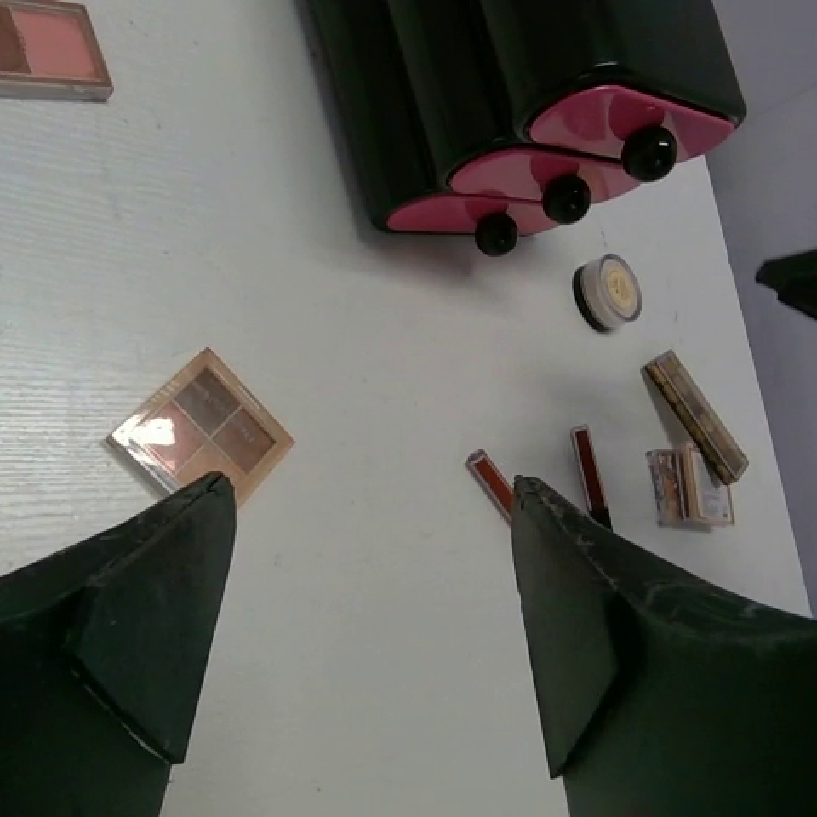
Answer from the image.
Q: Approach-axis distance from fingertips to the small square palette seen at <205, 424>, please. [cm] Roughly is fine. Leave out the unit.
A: 12
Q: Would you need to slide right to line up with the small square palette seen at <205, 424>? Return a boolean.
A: false
